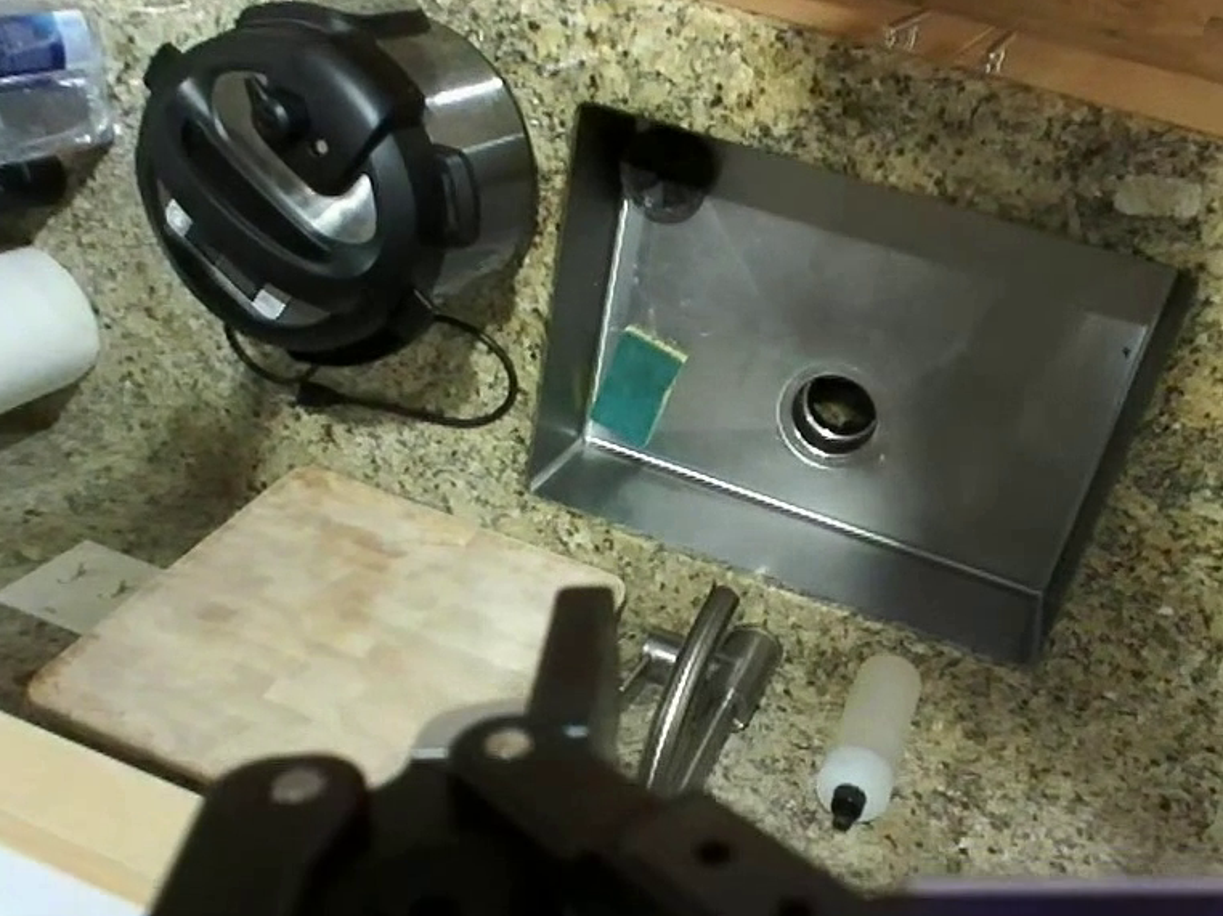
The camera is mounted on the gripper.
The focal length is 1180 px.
Q: If the image were mirrored left to right before planning, on which side, right or left, would the white pump bottle at (x=877, y=719) appear?
A: left
Q: Which way should a wrist camera swing, left or right, to re-center its view from the green sponge at (x=641, y=387) to the white pump bottle at (x=877, y=719)?
A: right
Q: A scanner reads this picture one horizontal line at a time, beginning with the top line. Which of the green sponge at (x=641, y=387) or the curved faucet at (x=690, y=682) does it reach first?
A: the green sponge
Q: Suppose the image is a map with north at the top. Is the white pump bottle at (x=877, y=719) north of the green sponge at (x=641, y=387)?
A: no
Q: Which half of the photo could be discarded by mistake without losing the part of the steel sink at (x=1003, y=387), left or right?
A: left
